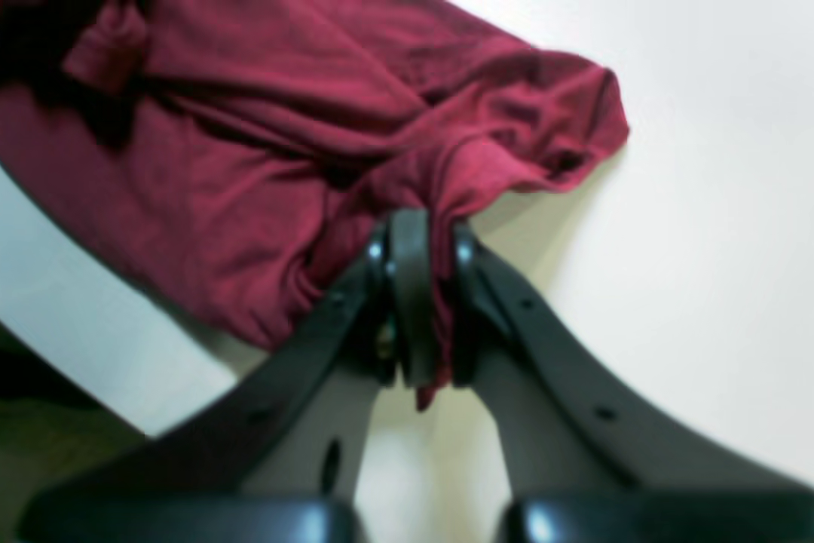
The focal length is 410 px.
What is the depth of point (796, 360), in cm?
20.8
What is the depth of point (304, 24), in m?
0.178
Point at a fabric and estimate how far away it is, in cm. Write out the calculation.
Pixel: (218, 129)
Edge pixels: (12, 174), (585, 174)
Span in pixels = 585 − 12 = 573 px
Real span ≈ 26.5 cm
Depth = focal length × real span / span in pixels = 410 × 26.5 / 573 = 19.0 cm
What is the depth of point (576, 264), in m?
0.211
